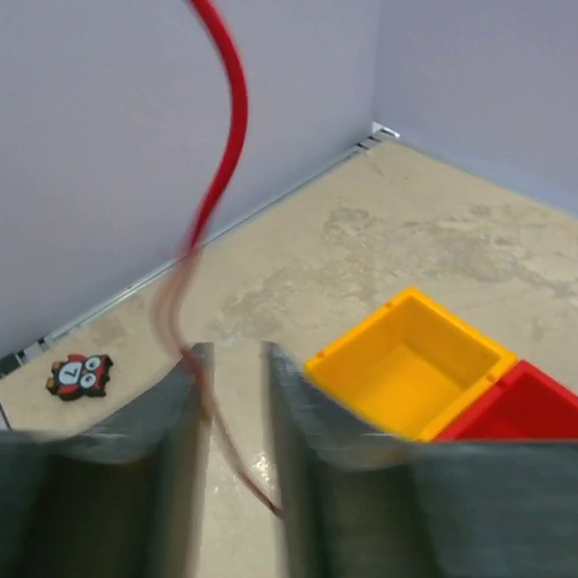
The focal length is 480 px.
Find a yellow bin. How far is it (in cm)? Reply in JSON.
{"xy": [412, 366], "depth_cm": 49.9}
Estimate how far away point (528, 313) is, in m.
0.52
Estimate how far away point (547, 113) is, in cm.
60.0
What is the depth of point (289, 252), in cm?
64.8
